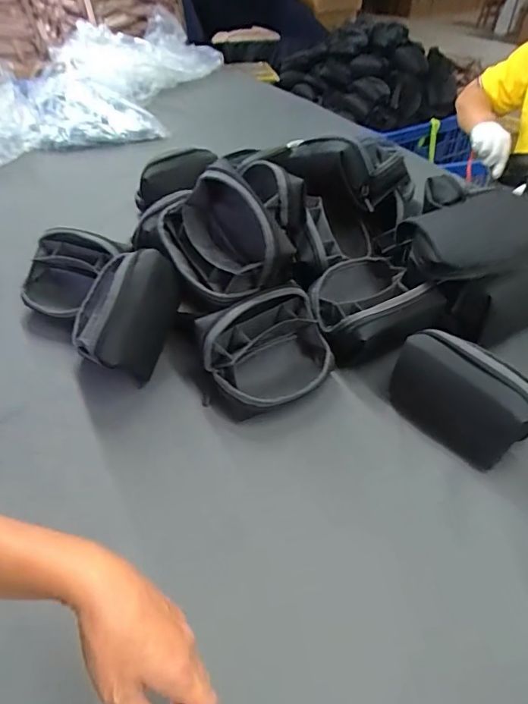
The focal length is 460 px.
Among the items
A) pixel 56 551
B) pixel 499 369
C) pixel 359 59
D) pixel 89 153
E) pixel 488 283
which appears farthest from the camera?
pixel 359 59

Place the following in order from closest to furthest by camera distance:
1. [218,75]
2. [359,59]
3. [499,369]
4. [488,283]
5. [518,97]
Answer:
[499,369] < [488,283] < [518,97] < [218,75] < [359,59]

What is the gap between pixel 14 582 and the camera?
10.92 inches

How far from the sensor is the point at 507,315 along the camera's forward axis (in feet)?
2.22

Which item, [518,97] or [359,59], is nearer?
[518,97]

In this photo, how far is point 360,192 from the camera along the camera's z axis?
30.36 inches

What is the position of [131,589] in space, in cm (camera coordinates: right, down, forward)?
(-8.4, 15.1, 29.3)

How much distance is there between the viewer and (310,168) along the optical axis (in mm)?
806

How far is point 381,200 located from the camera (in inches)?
31.10

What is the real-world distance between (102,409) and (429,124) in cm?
232.8

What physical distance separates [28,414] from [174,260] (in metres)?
0.29

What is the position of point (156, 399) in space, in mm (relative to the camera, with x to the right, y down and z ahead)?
(-149, 66, 642)

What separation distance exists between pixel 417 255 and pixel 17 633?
2.086 feet

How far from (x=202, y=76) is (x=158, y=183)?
4.720 ft

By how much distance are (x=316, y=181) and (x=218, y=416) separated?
475mm

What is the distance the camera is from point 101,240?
75.6 cm

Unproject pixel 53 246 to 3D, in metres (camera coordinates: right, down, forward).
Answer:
(-0.366, -0.182, 0.803)

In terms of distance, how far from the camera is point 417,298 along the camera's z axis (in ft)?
2.09

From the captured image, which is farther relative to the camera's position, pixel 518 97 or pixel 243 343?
pixel 518 97

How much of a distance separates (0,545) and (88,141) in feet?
5.27

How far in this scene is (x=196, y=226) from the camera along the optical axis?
25.30 inches

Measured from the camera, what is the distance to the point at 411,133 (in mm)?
2328

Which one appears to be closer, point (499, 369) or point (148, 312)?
point (499, 369)
